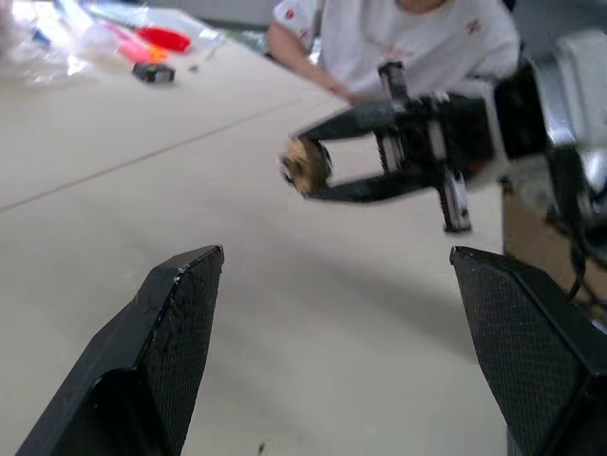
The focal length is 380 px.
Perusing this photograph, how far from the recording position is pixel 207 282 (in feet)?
0.295

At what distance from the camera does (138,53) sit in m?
0.469

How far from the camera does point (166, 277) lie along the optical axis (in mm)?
73

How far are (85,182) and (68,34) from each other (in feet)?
0.874

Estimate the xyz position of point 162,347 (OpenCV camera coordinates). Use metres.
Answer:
(-0.024, 0.021, 0.064)

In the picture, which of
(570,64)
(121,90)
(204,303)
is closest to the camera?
(204,303)

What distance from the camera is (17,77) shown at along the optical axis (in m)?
0.349

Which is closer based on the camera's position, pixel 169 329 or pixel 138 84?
pixel 169 329

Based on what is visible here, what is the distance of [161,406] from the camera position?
0.206 feet

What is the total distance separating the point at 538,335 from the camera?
0.215ft

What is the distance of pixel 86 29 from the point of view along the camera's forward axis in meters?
0.446

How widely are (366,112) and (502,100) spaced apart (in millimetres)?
62

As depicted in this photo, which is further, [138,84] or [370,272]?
[138,84]

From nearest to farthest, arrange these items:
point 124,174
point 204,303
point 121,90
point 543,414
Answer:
1. point 543,414
2. point 204,303
3. point 124,174
4. point 121,90

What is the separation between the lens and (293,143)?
18.7 cm

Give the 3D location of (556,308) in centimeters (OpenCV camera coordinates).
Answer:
(4.5, 1.4, 6.6)

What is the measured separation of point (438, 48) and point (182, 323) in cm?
88.8

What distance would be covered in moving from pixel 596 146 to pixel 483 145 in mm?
44

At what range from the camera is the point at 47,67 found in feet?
1.239

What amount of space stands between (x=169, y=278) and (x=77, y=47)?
484mm

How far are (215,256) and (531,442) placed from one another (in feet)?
0.258

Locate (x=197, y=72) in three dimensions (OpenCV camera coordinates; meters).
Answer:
(-0.153, -0.224, 0.535)

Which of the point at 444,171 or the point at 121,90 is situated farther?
the point at 121,90
